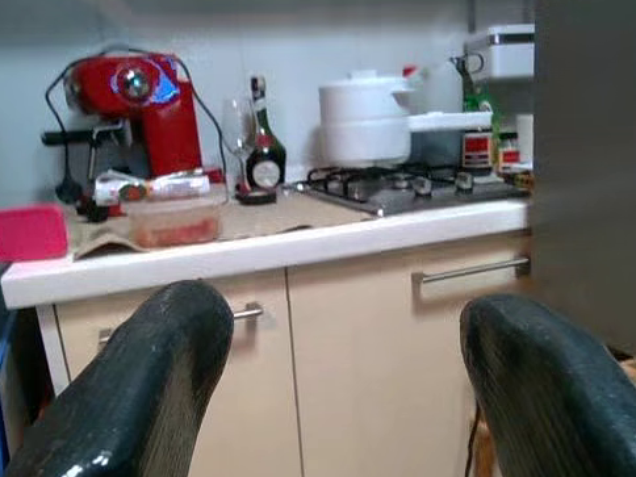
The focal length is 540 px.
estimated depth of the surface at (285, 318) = 74.3 cm
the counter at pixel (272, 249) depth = 71.1 cm
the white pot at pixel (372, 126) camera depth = 106.3 cm
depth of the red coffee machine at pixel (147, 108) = 95.0 cm
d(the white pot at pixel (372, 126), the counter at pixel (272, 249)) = 45.3 cm
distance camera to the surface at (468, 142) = 115.0 cm
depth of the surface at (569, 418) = 6.6 cm
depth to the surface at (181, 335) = 7.7 cm
